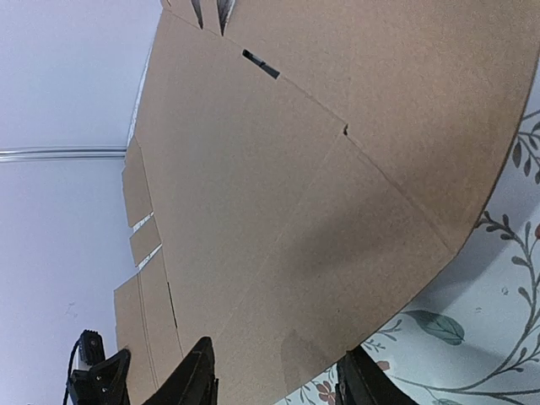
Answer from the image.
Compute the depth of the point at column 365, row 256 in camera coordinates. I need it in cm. 9.8 cm.
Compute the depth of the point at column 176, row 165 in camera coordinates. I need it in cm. 28.4 cm.
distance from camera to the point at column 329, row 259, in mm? 113 mm.
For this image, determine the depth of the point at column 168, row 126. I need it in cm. 31.5 cm.
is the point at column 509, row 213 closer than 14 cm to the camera Yes.
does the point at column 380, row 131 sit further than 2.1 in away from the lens Yes.
